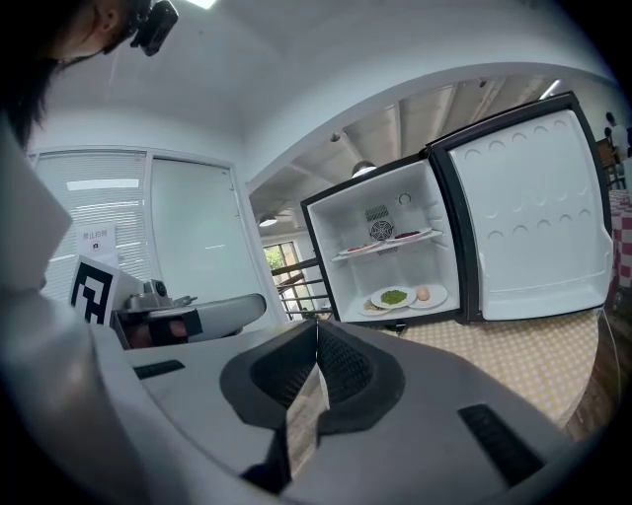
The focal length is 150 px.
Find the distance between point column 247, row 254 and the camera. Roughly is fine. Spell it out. one hundred fifty-four centimetres
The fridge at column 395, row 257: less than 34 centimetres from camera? no
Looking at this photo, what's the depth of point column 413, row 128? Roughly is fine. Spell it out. two hundred seventy centimetres
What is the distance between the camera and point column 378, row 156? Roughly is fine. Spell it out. three hundred ninety-three centimetres
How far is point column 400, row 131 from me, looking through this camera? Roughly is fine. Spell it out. two hundred eighty centimetres
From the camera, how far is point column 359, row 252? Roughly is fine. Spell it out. forty-six centimetres
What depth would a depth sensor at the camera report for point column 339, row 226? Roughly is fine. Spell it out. sixty-four centimetres
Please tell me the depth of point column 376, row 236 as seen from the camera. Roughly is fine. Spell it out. fifty-eight centimetres
